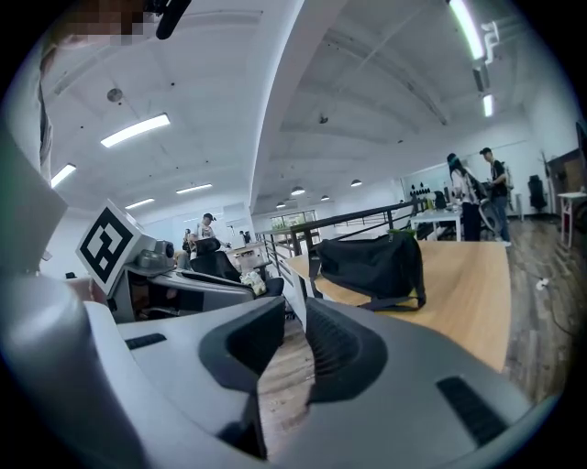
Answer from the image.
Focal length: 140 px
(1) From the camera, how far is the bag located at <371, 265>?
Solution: 1.3 ft
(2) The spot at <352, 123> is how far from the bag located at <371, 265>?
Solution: 14.3 ft
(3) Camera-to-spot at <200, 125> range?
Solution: 7.4 ft
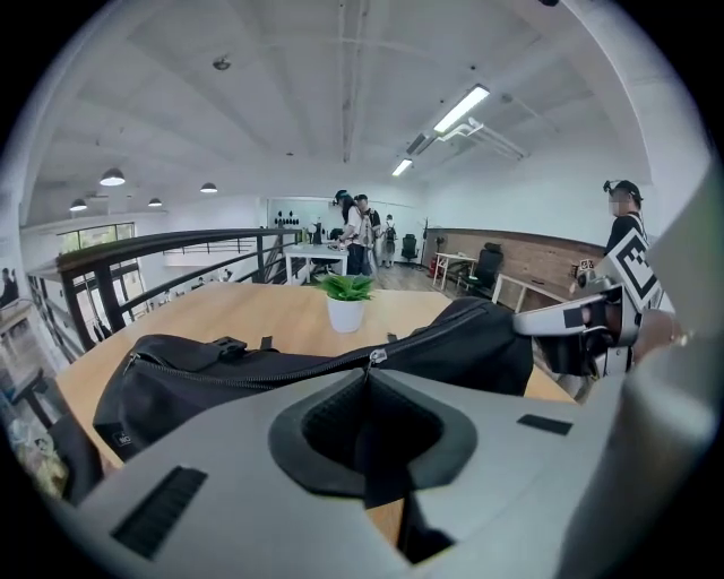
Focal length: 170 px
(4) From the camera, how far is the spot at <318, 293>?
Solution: 2.3 ft
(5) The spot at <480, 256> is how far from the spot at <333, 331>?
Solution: 11.3 ft
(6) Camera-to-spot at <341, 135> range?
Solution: 10.3 ft
